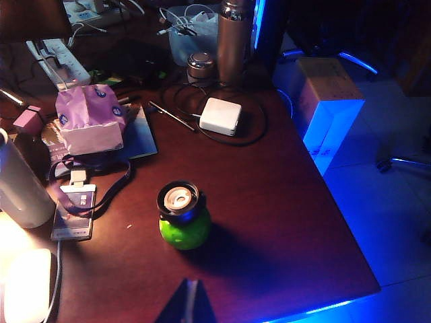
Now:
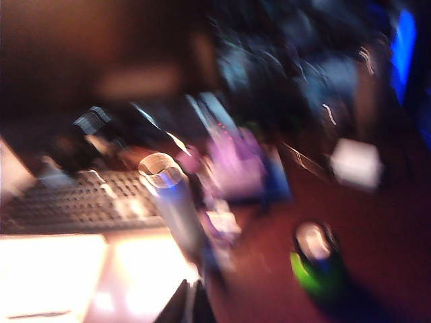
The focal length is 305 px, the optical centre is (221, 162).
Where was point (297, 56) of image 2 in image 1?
[162, 7]
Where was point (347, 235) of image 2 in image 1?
[213, 192]
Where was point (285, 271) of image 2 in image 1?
[153, 236]
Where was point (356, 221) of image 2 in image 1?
[221, 177]
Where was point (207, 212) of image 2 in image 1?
[59, 184]
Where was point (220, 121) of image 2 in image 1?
[71, 76]
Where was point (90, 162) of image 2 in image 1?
out of view
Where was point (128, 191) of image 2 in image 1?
out of view
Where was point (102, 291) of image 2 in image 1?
out of view
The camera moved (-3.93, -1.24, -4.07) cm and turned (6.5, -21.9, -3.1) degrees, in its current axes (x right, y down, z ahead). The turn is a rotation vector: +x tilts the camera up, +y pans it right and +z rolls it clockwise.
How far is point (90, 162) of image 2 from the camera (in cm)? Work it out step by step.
Same point in image 1: out of view, so can't triangulate
Estimated depth ~ 80.5 cm
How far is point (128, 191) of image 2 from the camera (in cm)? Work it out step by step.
Same point in image 1: out of view, so can't triangulate
Estimated depth ~ 73.0 cm
